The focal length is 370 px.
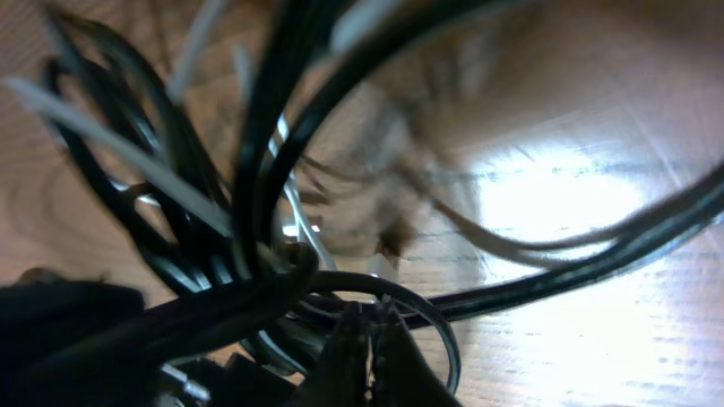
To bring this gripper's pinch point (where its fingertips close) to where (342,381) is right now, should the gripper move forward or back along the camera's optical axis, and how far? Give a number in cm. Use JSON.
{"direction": "back", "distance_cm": 3.6}

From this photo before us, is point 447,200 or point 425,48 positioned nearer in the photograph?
point 425,48

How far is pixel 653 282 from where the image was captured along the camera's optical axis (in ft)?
0.366

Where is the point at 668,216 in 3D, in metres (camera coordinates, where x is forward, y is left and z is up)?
(0.101, -0.086, -0.004)

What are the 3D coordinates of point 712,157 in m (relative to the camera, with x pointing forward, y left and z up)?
(0.090, -0.088, 0.011)

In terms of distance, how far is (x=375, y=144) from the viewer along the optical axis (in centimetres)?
13.1

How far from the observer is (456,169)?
0.400 feet

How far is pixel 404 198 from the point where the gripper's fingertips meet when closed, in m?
0.058

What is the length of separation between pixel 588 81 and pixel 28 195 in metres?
0.392

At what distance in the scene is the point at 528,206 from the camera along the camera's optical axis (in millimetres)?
117

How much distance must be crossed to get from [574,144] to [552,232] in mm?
30

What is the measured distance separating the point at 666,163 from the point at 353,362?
0.095 meters

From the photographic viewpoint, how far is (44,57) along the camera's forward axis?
194mm

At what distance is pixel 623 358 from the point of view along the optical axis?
129 mm

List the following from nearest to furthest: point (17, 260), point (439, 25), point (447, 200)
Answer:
point (439, 25), point (447, 200), point (17, 260)

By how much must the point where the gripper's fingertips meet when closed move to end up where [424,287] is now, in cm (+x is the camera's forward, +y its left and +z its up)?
(6.0, -2.8, -0.1)

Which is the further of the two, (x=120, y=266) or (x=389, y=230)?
(x=120, y=266)

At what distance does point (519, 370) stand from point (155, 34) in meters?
0.208

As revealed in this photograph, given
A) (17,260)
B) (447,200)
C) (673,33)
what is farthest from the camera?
(17,260)

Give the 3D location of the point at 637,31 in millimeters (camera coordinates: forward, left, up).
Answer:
(85, -65, 40)

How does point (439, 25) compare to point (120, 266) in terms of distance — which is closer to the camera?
point (439, 25)

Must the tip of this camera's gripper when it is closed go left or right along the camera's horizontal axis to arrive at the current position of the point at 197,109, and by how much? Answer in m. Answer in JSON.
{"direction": "left", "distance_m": 0.071}

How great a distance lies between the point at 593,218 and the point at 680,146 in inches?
1.12

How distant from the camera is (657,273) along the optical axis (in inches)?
4.31

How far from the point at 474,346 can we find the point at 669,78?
11.9 cm

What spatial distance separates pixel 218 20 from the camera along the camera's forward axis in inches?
5.29

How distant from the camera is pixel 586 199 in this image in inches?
4.27
